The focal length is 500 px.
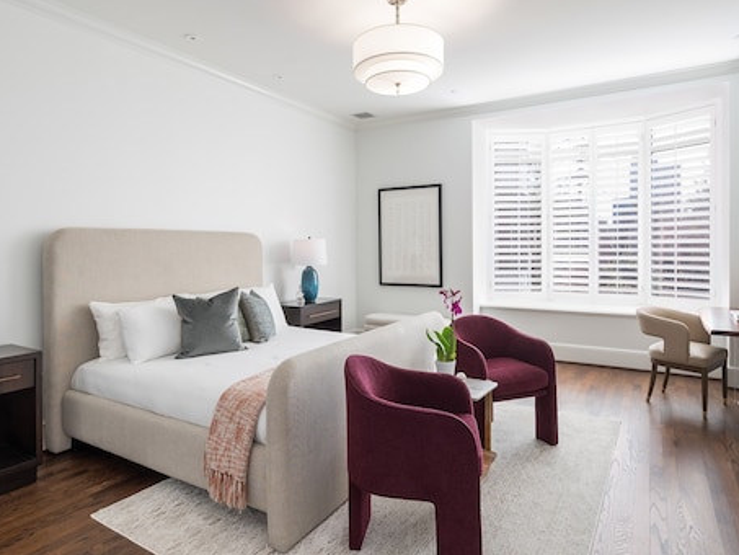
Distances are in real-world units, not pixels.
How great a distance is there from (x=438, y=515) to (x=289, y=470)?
2.02 ft

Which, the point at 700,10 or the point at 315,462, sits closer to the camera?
the point at 315,462

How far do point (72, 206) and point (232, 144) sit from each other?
1641 mm

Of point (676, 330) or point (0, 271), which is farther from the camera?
point (676, 330)

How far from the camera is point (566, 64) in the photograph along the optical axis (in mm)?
4345

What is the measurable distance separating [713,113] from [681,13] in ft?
5.88

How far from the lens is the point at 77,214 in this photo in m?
3.31

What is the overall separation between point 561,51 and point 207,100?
2959 mm

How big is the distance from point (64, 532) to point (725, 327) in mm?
3999

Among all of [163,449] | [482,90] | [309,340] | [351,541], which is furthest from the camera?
[482,90]

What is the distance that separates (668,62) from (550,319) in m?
2.66

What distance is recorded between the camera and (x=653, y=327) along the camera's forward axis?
4.04 meters

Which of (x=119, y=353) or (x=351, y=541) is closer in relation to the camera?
(x=351, y=541)

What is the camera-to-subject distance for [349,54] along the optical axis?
3.99 metres

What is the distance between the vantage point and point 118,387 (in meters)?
2.82

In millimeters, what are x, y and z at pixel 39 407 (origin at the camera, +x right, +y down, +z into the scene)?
(-1829, 718, 2692)

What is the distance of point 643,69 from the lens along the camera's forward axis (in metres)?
4.53

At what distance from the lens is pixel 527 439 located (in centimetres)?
335

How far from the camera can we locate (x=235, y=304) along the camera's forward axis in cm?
346

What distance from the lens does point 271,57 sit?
4.03 m

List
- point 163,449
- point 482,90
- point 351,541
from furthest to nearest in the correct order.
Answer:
point 482,90, point 163,449, point 351,541

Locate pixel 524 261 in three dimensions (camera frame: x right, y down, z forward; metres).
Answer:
(1.79, -0.18, 5.89)

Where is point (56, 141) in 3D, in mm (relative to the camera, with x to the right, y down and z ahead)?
(-2055, -893, 3182)
